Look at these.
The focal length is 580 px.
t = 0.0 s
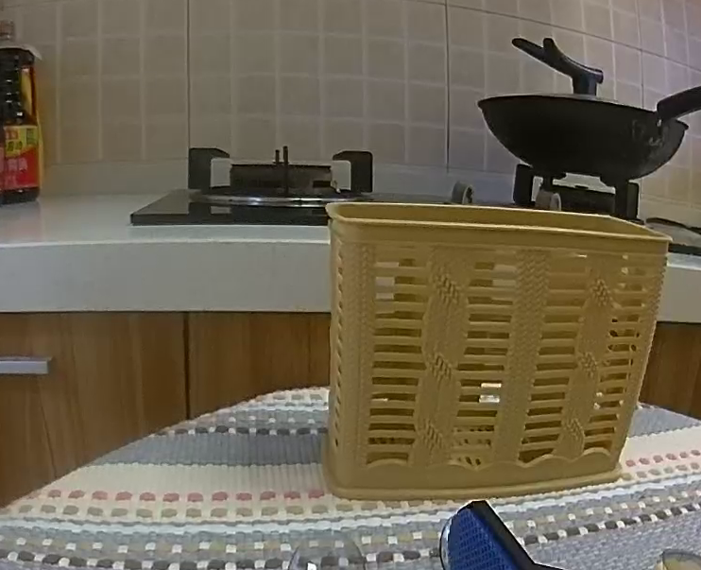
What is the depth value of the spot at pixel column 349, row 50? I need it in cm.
95.3 centimeters

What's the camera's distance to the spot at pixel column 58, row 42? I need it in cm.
84.7 centimeters

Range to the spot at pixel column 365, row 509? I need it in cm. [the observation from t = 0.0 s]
28.6 centimeters

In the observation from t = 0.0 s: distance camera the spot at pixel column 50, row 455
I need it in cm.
41.3 centimeters

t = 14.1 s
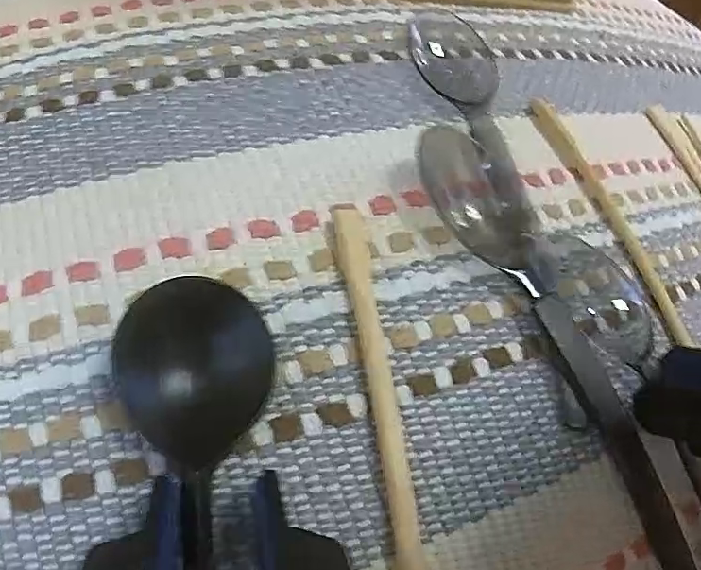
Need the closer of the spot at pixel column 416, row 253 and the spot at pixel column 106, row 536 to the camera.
The spot at pixel column 106, row 536

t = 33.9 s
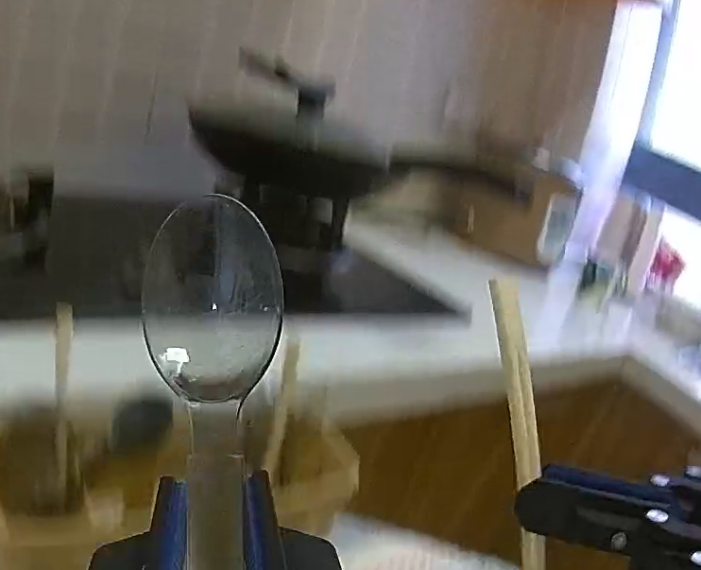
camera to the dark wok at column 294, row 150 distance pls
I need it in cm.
63.9 centimeters

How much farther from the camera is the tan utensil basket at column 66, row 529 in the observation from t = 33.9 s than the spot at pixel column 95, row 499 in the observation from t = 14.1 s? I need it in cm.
7.7 centimeters

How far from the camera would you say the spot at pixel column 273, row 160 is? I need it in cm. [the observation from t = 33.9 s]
65.6 centimeters

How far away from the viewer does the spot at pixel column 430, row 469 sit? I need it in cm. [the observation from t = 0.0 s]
29.5 centimeters

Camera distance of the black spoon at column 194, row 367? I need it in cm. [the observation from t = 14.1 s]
12.1 centimeters

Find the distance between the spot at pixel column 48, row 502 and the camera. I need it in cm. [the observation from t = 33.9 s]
23.2 centimeters

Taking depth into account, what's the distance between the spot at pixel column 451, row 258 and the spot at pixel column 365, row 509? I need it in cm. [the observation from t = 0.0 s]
13.4 centimeters

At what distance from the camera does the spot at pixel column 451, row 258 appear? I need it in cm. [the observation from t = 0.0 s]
26.5 centimeters

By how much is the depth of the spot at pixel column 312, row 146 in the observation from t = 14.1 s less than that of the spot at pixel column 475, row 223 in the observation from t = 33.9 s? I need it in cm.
102.9 centimeters

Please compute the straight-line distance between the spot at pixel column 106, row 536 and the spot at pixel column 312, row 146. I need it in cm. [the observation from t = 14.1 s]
13.2 centimeters

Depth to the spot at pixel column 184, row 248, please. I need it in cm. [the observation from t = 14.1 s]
15.5 centimeters

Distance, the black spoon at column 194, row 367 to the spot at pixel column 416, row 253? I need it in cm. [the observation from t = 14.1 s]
8.0 centimeters

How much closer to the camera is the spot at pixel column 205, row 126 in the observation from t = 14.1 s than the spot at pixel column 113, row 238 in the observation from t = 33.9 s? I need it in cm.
43.1 centimeters

